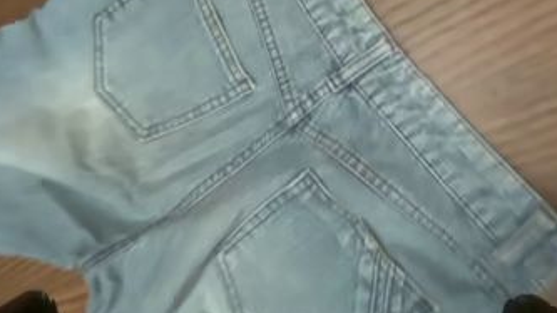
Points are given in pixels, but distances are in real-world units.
[INFO] dist the point at (347,183) to the point at (178,138): 143 mm.
[INFO] the point at (178,138) z-depth: 439 mm.
[INFO] depth reading for the point at (556,138): 345 mm.
[INFO] camera depth of the point at (69,2): 473 mm.
